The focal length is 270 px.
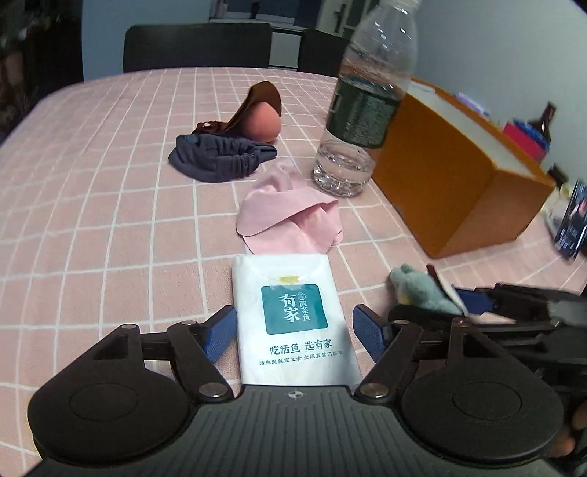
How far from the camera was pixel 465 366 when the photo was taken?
0.060 meters

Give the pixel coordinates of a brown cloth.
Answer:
(253, 106)

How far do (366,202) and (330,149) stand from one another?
0.072 meters

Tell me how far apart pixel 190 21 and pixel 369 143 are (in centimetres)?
188.9

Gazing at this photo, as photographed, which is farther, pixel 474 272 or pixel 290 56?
pixel 290 56

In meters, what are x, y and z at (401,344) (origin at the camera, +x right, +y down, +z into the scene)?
(0.036, 0.034, 0.084)

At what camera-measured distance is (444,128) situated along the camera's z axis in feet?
0.692

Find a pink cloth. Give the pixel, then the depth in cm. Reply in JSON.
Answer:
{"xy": [293, 217], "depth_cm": 23.1}

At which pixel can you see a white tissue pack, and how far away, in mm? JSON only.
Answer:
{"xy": [293, 316], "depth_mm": 153}

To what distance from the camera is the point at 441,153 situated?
0.723ft

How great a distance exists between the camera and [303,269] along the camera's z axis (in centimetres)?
18.0

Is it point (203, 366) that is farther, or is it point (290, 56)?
point (290, 56)

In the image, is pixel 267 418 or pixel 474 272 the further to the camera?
pixel 474 272

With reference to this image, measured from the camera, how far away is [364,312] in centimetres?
13.4

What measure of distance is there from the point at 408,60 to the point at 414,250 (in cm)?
17.9

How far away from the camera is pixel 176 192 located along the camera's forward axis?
0.801 ft

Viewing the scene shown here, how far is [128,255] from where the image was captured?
0.614 feet

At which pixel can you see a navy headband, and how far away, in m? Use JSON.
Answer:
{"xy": [220, 161], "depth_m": 0.252}

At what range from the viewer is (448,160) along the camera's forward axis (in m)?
0.214

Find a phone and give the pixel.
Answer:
[570, 224]

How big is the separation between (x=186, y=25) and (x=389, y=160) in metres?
0.668

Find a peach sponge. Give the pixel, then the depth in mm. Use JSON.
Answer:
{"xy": [262, 123], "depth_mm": 303}

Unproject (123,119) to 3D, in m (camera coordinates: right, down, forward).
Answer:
(-0.267, -0.194, 0.331)
